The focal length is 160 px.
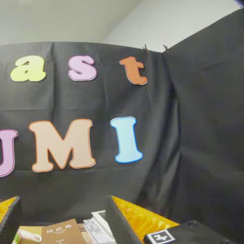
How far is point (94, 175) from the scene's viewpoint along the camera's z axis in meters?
0.880

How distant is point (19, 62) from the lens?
92.2 cm

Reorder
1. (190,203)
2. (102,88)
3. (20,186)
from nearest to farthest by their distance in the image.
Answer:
(20,186) → (190,203) → (102,88)

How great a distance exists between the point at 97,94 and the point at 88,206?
0.793 metres

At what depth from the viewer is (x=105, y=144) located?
0.960 m

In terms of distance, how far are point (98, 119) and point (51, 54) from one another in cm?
66.1

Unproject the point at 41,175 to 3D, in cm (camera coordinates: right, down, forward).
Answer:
(-43.0, 34.0, 77.3)

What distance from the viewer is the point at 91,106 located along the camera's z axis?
100.2cm

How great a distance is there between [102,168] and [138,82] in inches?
28.20

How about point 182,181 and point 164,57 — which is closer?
point 182,181

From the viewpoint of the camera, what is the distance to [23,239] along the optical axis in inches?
16.59

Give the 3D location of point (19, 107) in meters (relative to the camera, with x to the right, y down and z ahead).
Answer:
(-0.603, -0.117, 0.837)

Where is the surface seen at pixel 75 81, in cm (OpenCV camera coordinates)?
(-29.3, -31.5, 102.2)

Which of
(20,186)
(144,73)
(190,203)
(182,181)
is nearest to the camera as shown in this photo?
(20,186)

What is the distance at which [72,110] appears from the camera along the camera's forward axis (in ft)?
3.112

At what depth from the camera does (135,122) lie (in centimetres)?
104.5

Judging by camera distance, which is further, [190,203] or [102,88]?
[102,88]

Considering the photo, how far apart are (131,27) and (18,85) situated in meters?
1.315

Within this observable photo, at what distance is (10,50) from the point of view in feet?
3.061

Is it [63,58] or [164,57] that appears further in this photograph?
[164,57]

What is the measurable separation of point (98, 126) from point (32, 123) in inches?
15.47

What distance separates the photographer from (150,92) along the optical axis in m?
1.149

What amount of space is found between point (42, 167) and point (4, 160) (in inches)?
9.10
